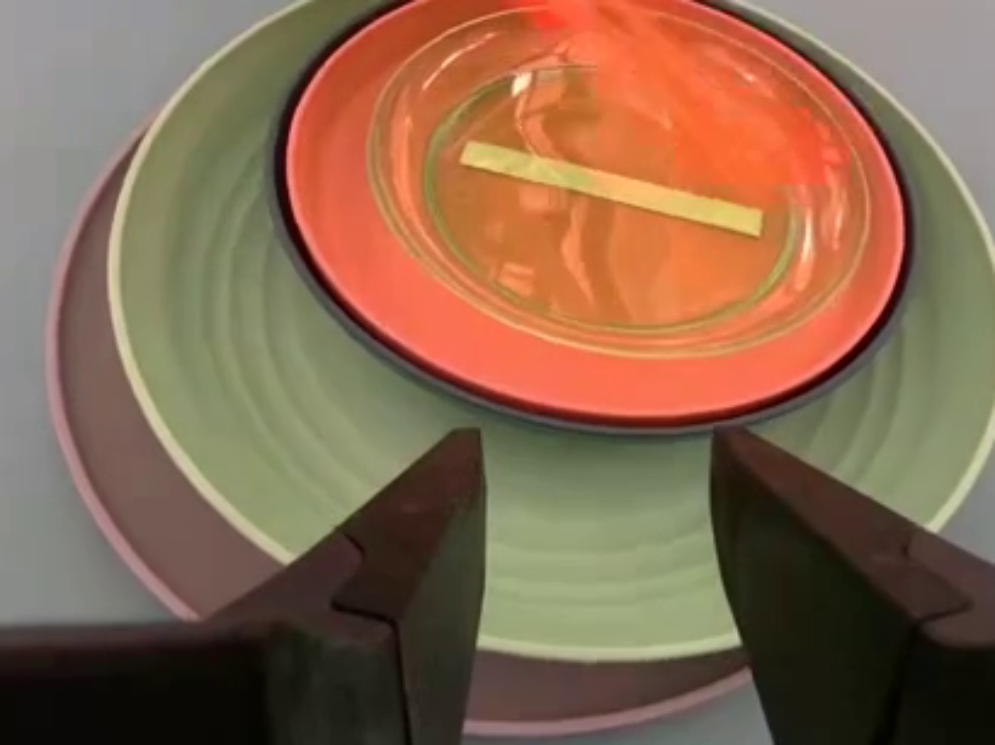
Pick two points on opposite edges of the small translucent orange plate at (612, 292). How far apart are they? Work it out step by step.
Actual size ≈ 18.3 cm
Edges: (284, 178), (908, 230)
Size in pixels = √((908 − 284)² + (230 − 178)²) = 626 px
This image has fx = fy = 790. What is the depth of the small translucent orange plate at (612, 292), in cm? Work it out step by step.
Distance = focal length × actual size / size in pixels = 790 × 18.3 / 626 = 23.1 cm
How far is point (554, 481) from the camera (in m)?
0.22
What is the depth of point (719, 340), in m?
0.22
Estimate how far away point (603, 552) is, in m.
0.20
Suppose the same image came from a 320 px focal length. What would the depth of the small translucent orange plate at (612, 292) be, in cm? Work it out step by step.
Distance = focal length × actual size / size in pixels = 320 × 18.3 / 626 = 9.4 cm
